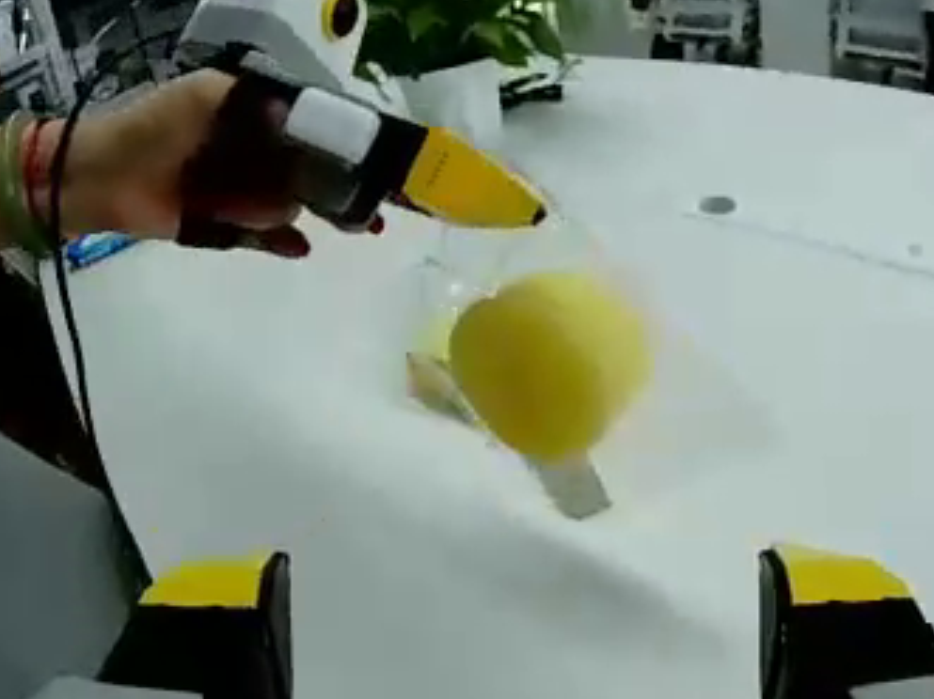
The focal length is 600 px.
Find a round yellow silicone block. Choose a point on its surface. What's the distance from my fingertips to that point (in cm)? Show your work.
Where the fingertips would meet: pixel (572, 541), depth ≈ 12.8 cm
Round yellow silicone block: pixel (554, 350), depth ≈ 22.7 cm
Ahead = object depth - fingertip depth = 22.7 - 12.8 = 9.9 cm
Right of the fingertips ≈ 0.1 cm
Down from the fingertips ≈ -3.5 cm
Straight-line distance = √(ahead² + right² + down²) = √(9.9² + 0.1² + (-3.5)²) = 10.5 cm
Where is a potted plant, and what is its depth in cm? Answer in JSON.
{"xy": [458, 12], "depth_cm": 75.6}
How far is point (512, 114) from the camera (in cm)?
101.0
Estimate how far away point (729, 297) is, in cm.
47.1
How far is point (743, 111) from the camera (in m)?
0.846
